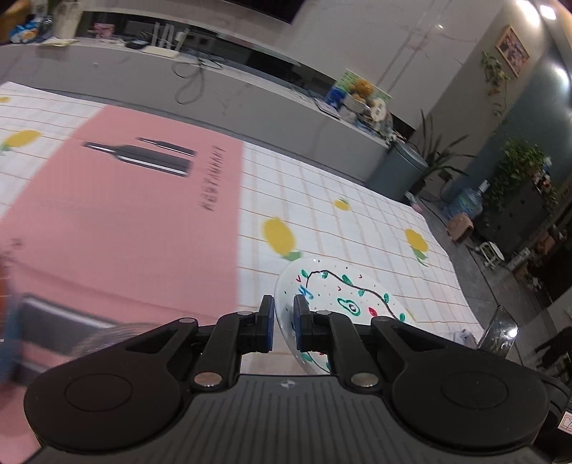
<question>Which is closer to the camera if you compare point column 133, row 370 and point column 480, row 320?</question>
<answer>Point column 133, row 370.</answer>
<question>Camera distance of point column 186, row 297, in millimeters?</question>
<answer>About 229 mm.</answer>
<question>I'm trying to tell which is farther from the camera, point column 474, row 385 or point column 470, row 312.</question>
<answer>Point column 470, row 312.</answer>
<question>Find the depth of point column 250, row 52. Give it in millimeters.</question>
<answer>About 1277 mm.</answer>
<question>In this picture, how far from the camera is point column 224, row 98, in millimeters?</question>
<answer>About 1218 mm.</answer>
